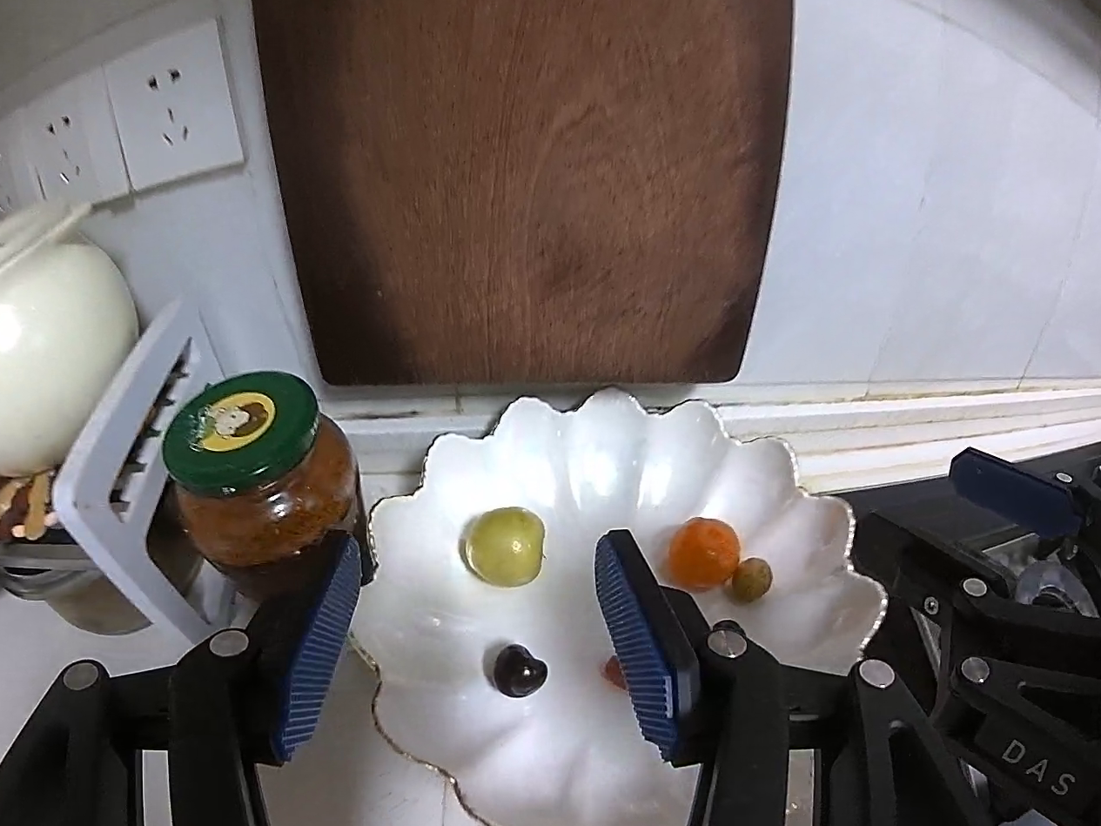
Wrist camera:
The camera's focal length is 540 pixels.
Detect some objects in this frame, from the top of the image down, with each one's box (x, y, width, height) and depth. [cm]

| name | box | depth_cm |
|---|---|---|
| white wall socket | [104, 18, 140, 173] | 23.3 |
| white wall socket | [19, 70, 111, 132] | 24.1 |
| glass jar | [163, 372, 196, 227] | 21.8 |
| green fruit | [462, 507, 82, 81] | 29.1 |
| orange fruit | [668, 518, 73, 73] | 28.4 |
| green fruit | [728, 557, 45, 46] | 27.5 |
| dark cherry | [493, 644, 55, 54] | 25.0 |

